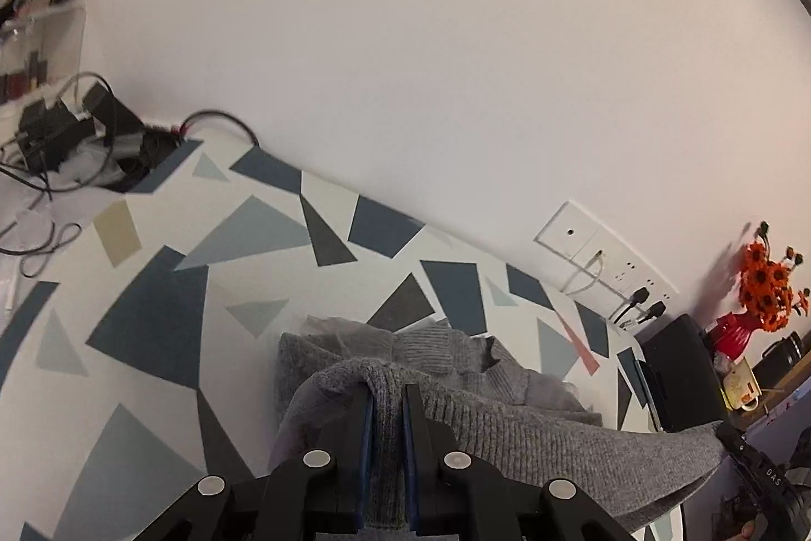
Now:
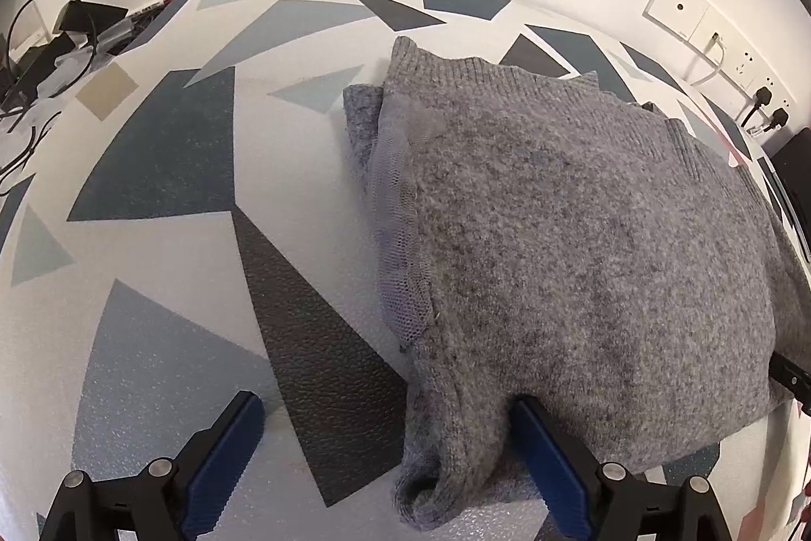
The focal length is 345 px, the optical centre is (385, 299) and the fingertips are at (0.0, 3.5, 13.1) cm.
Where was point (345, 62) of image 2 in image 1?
[278, 293]
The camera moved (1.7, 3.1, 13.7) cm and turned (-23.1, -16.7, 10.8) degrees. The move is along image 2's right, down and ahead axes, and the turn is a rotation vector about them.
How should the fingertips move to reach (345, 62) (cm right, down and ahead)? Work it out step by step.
In image 1: (278, 293)
Lens distortion: too large to triangulate
Depth by eye ≈ 17.9 cm
Right of the camera ≈ -2.6 cm
Down from the camera ≈ -15.0 cm
Offset = (right, down, depth) − fingertips = (-2.6, -15.0, 17.9) − (0.0, 3.5, 13.1) = (-2.6, -18.5, 4.8) cm
Is that point where the fingertips would close? no
